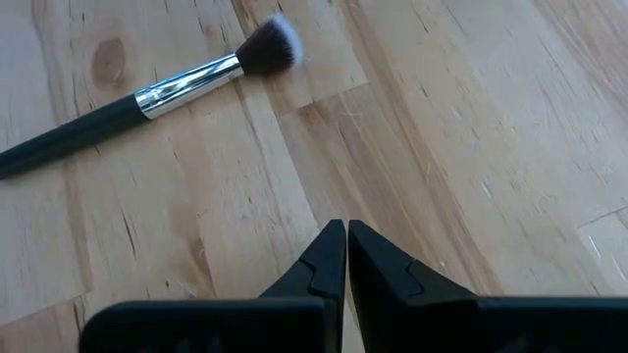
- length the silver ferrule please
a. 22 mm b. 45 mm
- b
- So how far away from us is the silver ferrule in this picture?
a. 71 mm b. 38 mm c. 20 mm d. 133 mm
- d
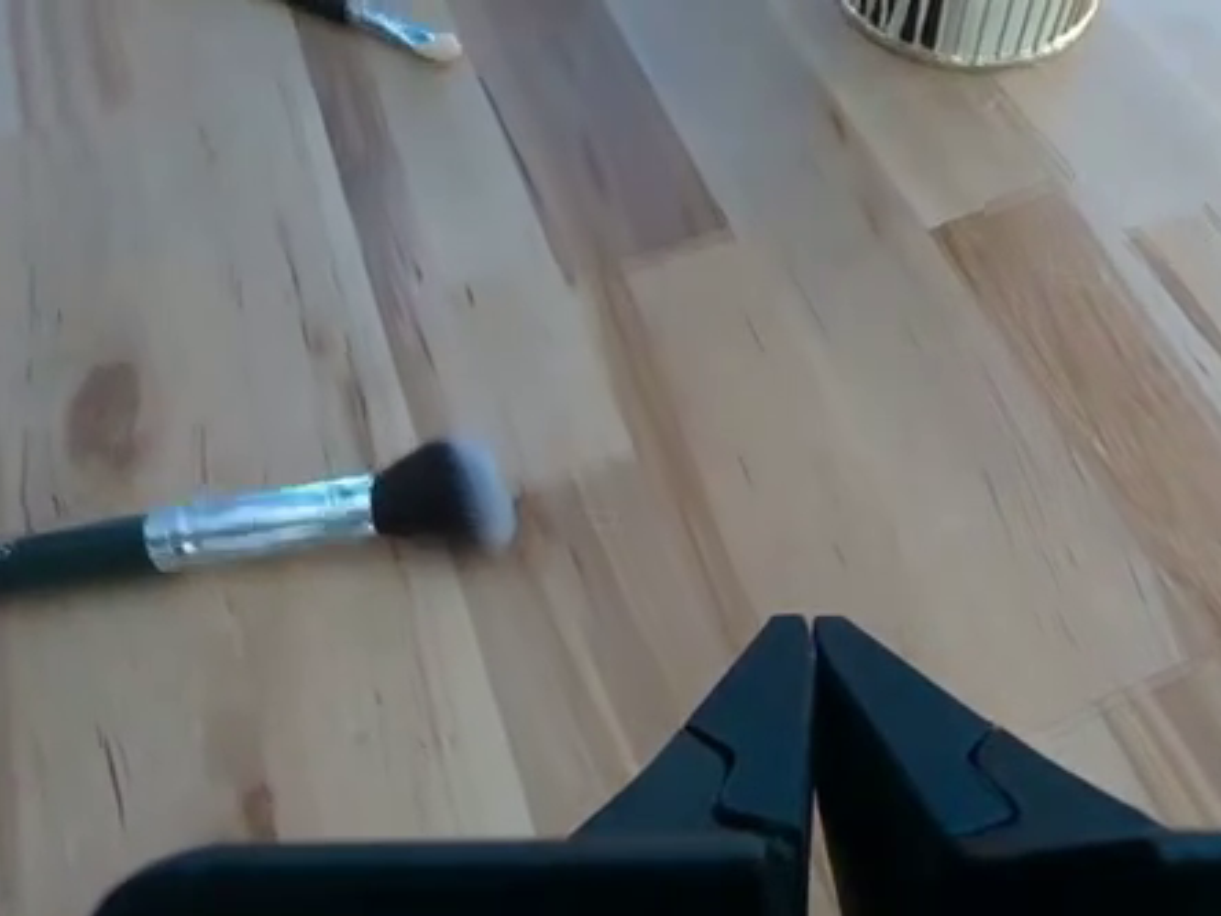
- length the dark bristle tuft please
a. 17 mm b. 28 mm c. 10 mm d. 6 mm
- b
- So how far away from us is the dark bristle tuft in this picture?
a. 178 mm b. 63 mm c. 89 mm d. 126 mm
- a
